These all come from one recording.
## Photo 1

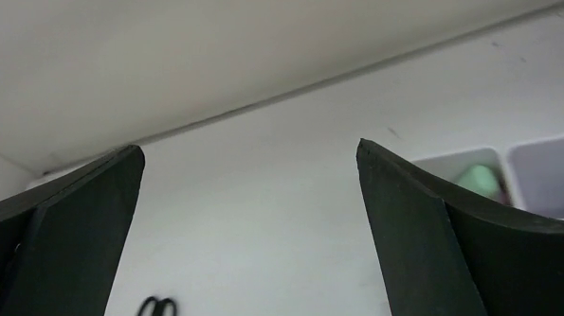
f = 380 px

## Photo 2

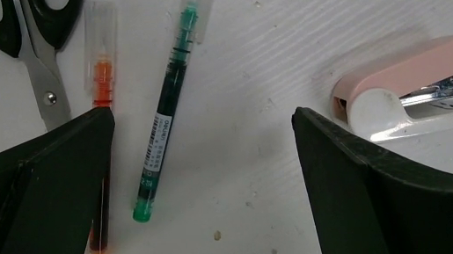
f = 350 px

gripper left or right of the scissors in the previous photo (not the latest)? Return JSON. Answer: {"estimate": "right"}
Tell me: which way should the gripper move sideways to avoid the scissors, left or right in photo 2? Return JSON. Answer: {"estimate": "right"}
